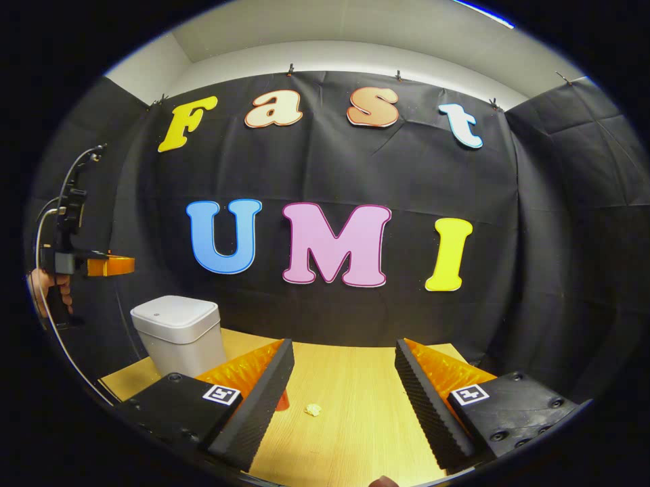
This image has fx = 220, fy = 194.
> What's the depth to the white square plastic bin seen at [179, 333]? Use cm. Just the number.
35
> What's the z-distance of the small crumpled yellowish paper seen at [312, 409] from the camera? Use cm. Just the number.
40
> Find the distance between the point at [174, 360] and the camera. Use cm. Just the number.
34
> Need depth of the point at [501, 254] from the camera. Use cm. Just the number.
67
